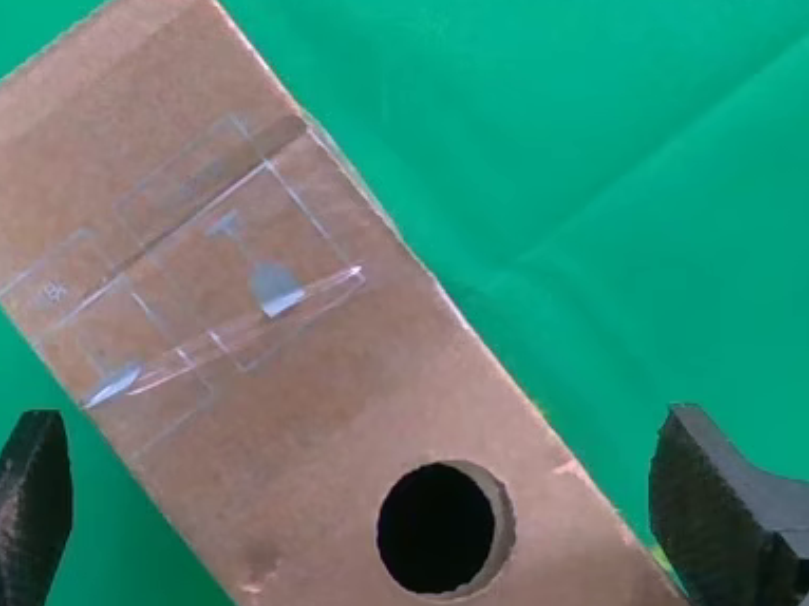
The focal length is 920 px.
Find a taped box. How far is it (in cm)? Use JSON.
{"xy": [163, 220], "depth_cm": 13.7}
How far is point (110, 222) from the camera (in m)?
0.137
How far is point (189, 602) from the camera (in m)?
0.375
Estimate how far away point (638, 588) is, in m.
0.135
